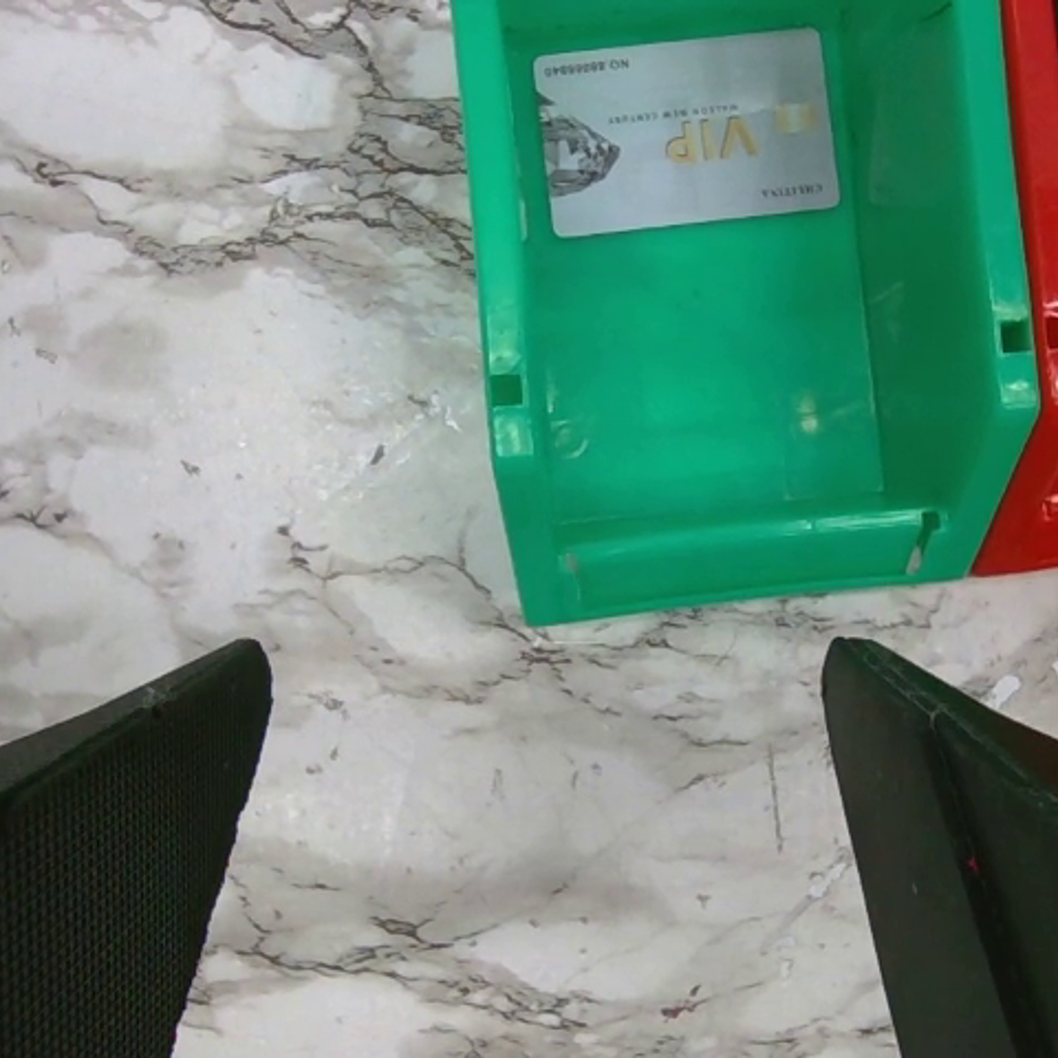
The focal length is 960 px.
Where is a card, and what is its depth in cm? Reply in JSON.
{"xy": [684, 122], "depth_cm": 28.3}
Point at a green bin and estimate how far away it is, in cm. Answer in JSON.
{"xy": [761, 369], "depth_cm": 28.6}
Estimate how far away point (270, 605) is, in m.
0.283
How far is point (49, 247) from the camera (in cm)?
28.1
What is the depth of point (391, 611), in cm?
28.4
